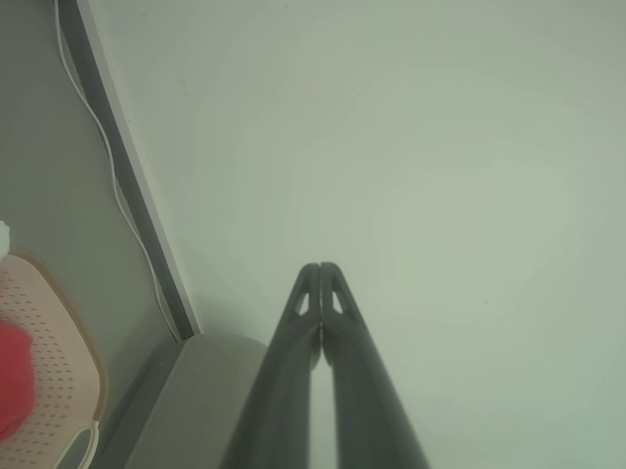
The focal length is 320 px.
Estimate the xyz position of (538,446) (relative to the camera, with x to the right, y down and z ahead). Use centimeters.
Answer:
(82.7, 77.8, 106.7)

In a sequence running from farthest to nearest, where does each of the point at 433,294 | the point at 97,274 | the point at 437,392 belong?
the point at 437,392 → the point at 433,294 → the point at 97,274

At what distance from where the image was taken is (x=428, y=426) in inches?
43.35

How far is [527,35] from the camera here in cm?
56.5

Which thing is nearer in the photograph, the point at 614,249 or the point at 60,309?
the point at 60,309

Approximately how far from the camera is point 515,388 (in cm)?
94.8

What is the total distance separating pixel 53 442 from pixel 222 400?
0.967ft

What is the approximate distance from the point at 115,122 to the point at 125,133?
1.26 inches

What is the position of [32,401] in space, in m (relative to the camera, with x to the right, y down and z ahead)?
(-0.407, 0.242, 0.447)

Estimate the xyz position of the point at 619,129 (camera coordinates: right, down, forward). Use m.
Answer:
(0.633, -0.218, 0.617)

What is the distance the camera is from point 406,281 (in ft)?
2.726

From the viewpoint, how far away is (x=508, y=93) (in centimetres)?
61.2

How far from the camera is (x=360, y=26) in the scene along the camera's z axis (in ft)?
1.920

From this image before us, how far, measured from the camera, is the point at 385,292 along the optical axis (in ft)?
2.800

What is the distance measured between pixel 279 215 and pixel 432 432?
98.4cm

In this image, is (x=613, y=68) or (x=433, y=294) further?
(x=433, y=294)

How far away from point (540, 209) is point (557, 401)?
27.68 inches

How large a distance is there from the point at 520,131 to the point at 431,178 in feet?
0.644

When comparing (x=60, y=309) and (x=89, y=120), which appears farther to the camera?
(x=89, y=120)

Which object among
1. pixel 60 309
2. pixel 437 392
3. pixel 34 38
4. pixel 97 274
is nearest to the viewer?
pixel 60 309

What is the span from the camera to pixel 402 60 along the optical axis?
604 millimetres

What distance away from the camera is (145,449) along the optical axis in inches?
22.44

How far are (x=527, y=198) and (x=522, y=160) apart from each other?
93 mm
